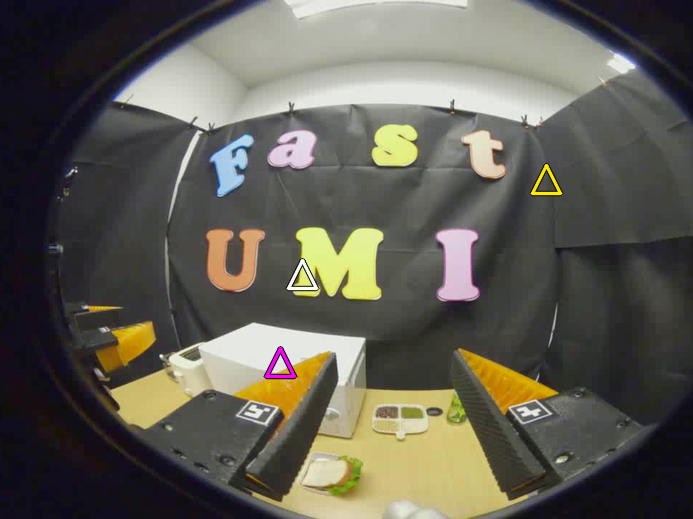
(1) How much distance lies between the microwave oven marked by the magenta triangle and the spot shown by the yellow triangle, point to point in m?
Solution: 1.274 meters
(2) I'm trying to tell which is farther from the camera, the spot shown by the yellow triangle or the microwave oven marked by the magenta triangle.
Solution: the spot shown by the yellow triangle
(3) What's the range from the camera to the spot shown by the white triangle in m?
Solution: 0.939 meters
